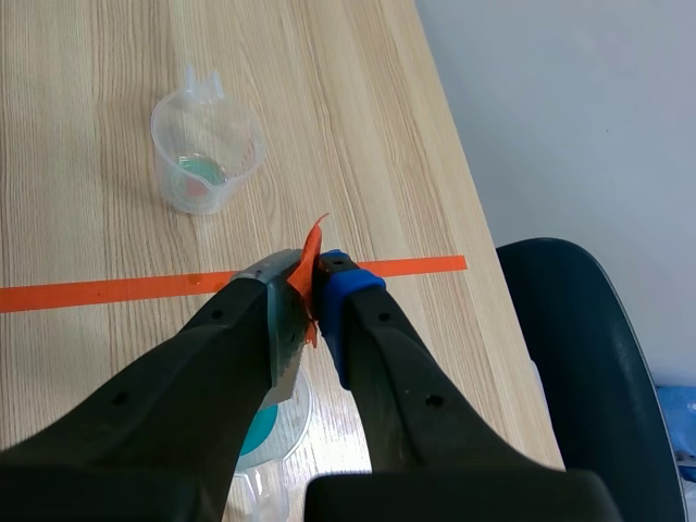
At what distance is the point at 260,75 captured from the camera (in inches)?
20.27

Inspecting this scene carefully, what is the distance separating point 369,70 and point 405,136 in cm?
11.1

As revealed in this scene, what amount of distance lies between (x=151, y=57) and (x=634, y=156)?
973 millimetres

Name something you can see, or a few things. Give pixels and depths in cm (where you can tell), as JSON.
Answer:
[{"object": "strip", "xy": [308, 272]}, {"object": "tape", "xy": [110, 291], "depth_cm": 36.3}, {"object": "clear cup", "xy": [208, 147]}, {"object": "blue cup", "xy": [273, 425]}]

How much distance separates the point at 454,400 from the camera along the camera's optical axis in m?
0.066

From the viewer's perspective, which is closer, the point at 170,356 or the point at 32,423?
the point at 170,356

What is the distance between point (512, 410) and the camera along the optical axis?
0.524 m

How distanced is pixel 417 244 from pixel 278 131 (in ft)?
0.713

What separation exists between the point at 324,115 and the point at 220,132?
140 mm

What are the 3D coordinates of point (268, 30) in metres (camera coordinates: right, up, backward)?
(-0.111, 0.293, -0.542)

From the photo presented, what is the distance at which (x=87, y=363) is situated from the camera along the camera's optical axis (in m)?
0.339

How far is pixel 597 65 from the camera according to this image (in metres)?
0.825

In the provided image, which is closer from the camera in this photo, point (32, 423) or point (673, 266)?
point (32, 423)

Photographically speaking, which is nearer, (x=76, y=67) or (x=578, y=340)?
(x=76, y=67)

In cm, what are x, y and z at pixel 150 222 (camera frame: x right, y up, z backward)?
(-19.2, 3.4, -39.9)

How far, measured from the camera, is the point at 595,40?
2.600ft

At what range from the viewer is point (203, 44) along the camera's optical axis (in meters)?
0.492

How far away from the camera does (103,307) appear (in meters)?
0.358
